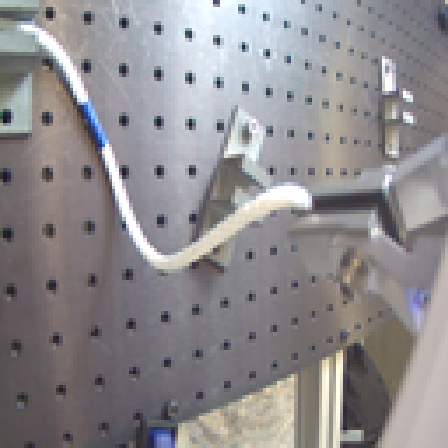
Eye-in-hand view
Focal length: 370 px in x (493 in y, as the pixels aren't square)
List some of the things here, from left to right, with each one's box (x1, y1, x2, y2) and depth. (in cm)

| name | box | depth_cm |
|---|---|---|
| perforated metal board | [0, 0, 448, 448] | 20.6 |
| gray metal bracket | [0, 0, 38, 136] | 15.7 |
| gray metal bracket | [200, 108, 270, 270] | 23.6 |
| gray metal bracket | [382, 56, 416, 158] | 37.9 |

